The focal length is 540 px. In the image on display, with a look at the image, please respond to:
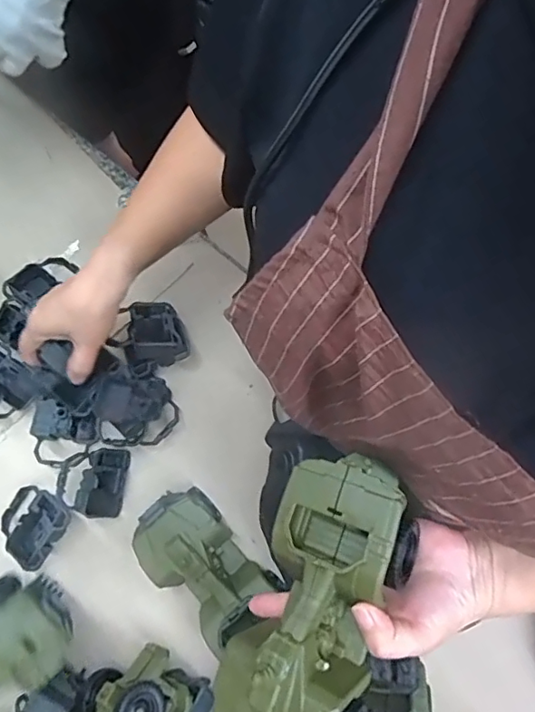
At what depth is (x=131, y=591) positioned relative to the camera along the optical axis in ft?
1.924

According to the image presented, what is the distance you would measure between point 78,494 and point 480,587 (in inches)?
15.48

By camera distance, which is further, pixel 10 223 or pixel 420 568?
pixel 10 223

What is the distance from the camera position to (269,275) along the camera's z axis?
247mm

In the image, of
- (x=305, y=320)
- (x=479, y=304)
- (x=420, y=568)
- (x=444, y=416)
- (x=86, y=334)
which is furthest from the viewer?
(x=86, y=334)

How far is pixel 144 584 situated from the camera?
1.934ft

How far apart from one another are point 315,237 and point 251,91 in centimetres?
9.3

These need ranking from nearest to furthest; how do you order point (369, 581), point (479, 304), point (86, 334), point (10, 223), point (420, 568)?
point (479, 304), point (369, 581), point (420, 568), point (86, 334), point (10, 223)

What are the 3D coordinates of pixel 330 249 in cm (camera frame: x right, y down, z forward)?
(2.6, -4.4, 21.8)

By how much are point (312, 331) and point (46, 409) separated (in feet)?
1.394

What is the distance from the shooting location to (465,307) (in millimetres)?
186

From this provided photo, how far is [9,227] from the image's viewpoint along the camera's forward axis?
0.780m

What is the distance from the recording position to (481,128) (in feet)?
0.536

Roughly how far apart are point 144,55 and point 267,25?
57.9 centimetres

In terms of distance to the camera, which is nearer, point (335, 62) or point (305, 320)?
point (335, 62)

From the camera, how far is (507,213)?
16.6 cm

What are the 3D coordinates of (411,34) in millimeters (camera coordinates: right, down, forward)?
(45, -101, 165)

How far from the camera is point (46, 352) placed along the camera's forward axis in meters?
0.512

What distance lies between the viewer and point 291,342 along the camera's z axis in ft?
0.884

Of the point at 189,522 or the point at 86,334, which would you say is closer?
the point at 86,334

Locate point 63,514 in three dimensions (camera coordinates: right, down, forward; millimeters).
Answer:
(-207, 160, 554)

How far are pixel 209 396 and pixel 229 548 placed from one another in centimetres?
16.3

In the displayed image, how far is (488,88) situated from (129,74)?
70.7cm
